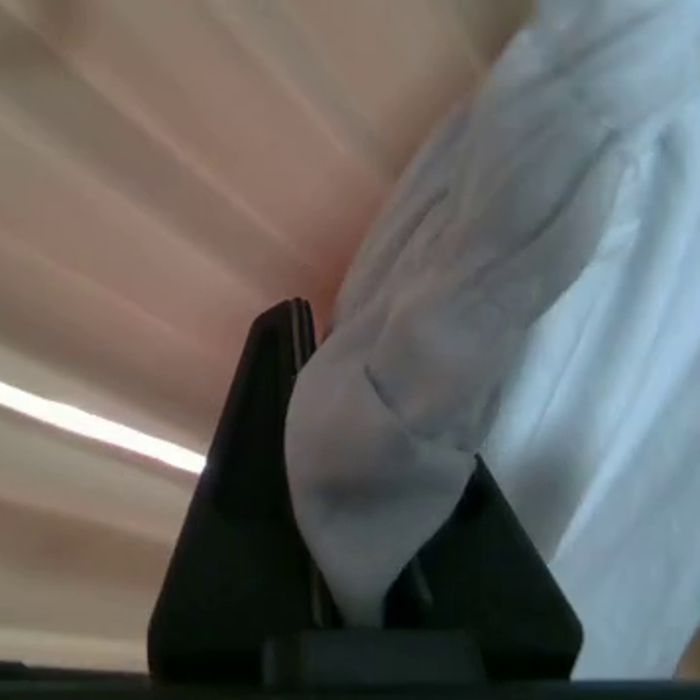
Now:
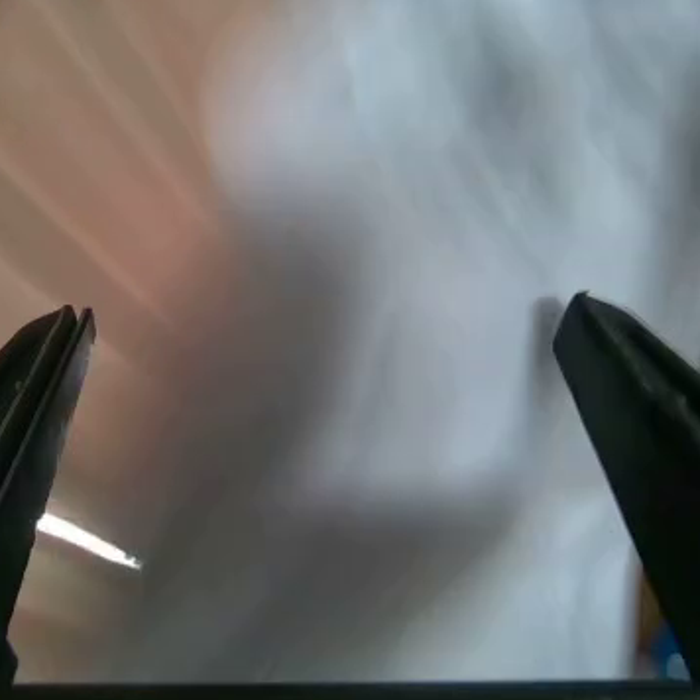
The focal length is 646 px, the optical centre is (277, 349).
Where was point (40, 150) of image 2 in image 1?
[156, 79]
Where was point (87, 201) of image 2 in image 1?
[207, 130]
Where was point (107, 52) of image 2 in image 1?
out of view
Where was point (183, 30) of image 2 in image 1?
out of view
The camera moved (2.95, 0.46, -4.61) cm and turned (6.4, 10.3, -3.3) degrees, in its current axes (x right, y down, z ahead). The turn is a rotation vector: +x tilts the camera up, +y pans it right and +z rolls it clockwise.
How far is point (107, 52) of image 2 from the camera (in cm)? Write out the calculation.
Match in image 1: out of view, so can't triangulate
Depth by eye ≈ 65.5 cm
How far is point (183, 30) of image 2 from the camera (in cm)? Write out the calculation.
Match in image 1: out of view, so can't triangulate
Depth by eye ≈ 70.2 cm
